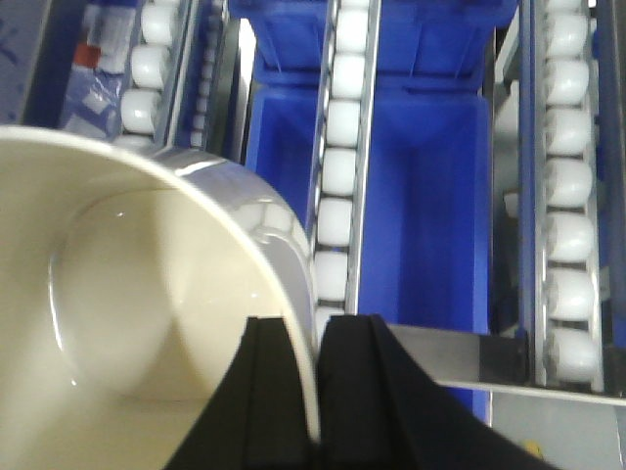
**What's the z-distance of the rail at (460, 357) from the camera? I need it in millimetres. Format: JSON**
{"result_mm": 332}

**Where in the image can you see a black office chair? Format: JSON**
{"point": null}

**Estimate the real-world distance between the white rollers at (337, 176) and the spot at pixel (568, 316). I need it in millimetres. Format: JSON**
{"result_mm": 173}

